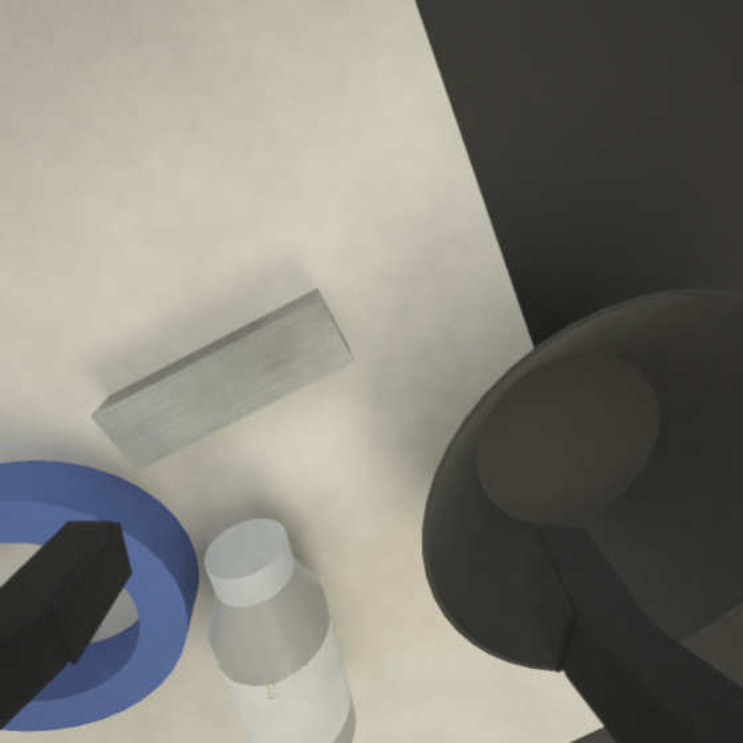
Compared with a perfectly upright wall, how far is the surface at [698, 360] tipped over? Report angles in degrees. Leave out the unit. 37
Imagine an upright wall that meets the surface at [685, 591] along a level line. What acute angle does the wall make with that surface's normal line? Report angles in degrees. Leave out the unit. 55
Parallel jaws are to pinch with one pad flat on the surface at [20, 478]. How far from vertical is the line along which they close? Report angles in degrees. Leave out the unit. 90
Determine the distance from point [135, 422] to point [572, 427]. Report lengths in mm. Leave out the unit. 169
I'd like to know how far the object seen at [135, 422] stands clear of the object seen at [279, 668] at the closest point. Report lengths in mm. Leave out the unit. 39
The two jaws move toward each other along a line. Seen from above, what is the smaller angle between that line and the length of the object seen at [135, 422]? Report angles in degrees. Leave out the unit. 26
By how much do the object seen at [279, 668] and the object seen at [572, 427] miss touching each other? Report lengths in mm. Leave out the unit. 46
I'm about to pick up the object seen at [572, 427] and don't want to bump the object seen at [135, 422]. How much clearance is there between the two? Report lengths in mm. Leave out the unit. 42
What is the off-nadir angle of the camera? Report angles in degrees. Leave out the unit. 23
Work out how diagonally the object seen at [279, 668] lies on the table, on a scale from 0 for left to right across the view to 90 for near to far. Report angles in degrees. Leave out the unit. 81
